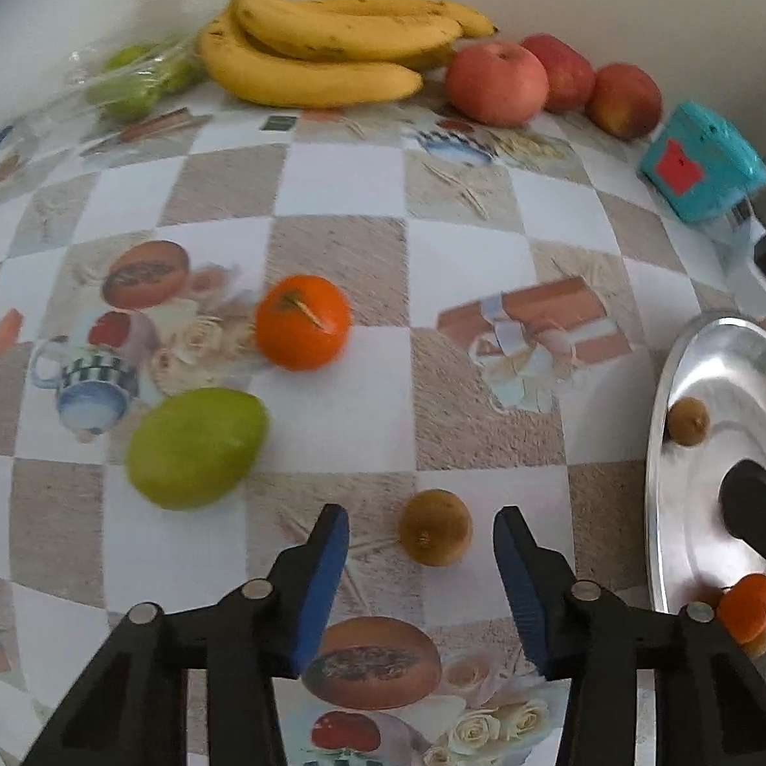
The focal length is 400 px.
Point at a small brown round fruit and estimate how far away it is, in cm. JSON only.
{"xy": [437, 519], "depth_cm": 12.8}
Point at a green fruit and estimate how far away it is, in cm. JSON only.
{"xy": [192, 449], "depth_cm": 10.9}
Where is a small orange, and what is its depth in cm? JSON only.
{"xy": [304, 317], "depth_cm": 12.9}
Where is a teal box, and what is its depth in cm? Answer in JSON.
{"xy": [702, 165], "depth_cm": 19.9}
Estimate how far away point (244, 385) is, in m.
0.150
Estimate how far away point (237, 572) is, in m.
0.130
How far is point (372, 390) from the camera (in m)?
0.159
